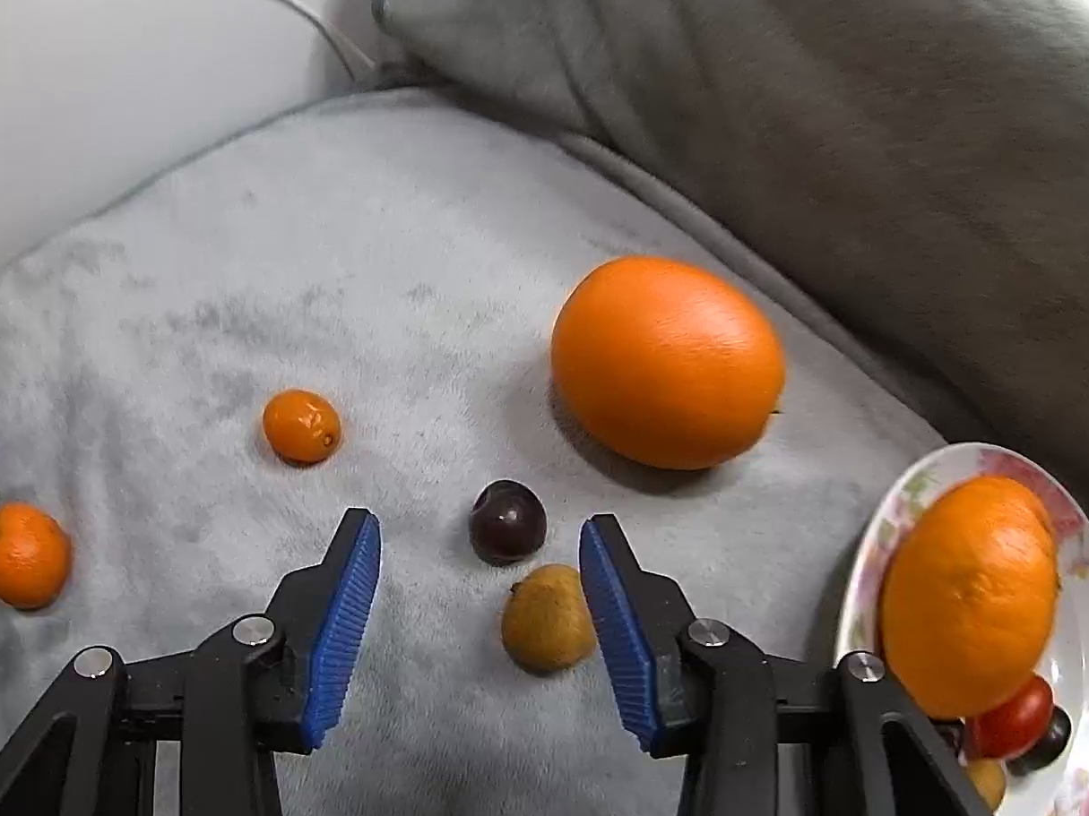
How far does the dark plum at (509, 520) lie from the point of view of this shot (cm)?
15.2 cm

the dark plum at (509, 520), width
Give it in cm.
2.3 cm

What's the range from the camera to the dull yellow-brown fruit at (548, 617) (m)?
0.130 m

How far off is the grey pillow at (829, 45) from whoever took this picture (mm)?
144 mm

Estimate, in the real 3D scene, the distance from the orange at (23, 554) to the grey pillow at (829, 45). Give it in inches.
13.1 in

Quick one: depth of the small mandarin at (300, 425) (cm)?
17.5 cm

